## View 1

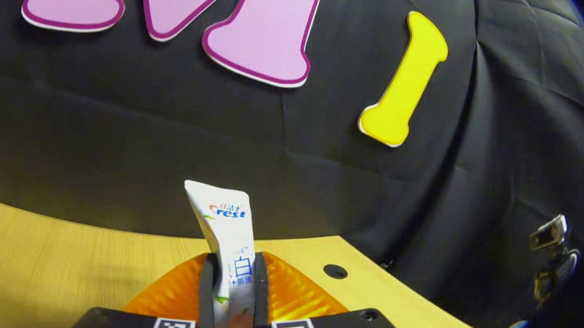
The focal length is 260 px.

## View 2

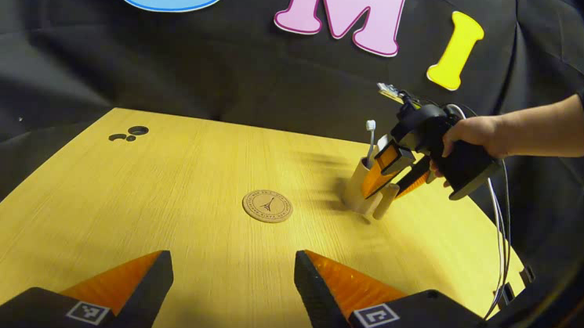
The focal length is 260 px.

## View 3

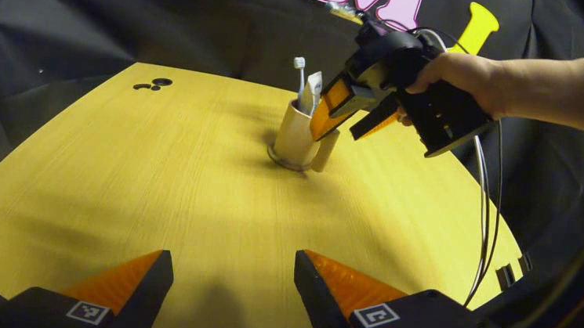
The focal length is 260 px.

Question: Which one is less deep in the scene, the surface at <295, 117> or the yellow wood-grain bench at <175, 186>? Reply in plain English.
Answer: the yellow wood-grain bench at <175, 186>

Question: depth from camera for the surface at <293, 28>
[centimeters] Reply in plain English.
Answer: Roughly 56.6 cm.

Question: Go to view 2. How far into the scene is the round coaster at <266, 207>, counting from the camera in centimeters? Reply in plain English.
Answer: I'd estimate 42.7 cm.

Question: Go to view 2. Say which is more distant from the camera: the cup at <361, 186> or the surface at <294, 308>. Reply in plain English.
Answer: The cup at <361, 186> is more distant.

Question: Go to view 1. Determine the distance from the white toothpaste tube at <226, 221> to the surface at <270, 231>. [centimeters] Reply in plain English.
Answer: Approximately 34.1 cm.

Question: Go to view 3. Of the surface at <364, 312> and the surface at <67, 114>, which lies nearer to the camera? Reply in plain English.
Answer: The closer one is the surface at <364, 312>.

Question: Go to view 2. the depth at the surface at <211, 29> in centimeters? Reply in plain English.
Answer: It's 47.9 cm away.

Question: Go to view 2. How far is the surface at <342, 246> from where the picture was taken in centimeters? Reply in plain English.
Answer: I'd estimate 39.0 cm.

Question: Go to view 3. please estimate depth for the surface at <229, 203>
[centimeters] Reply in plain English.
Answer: Roughly 32.7 cm.

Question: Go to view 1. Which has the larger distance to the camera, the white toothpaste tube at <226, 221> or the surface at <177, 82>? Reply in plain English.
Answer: I'd go with the surface at <177, 82>.

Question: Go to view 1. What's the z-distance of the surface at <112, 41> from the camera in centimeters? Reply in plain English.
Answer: Roughly 18.0 cm.

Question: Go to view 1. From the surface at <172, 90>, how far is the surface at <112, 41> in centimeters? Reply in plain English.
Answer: About 9.6 cm, straight-line.

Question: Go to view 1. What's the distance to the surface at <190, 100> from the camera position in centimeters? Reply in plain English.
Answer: About 26.5 cm from the camera.

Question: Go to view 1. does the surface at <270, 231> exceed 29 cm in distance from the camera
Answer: yes

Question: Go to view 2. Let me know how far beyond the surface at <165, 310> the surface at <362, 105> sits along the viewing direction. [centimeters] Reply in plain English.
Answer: 49.5 cm, approximately.

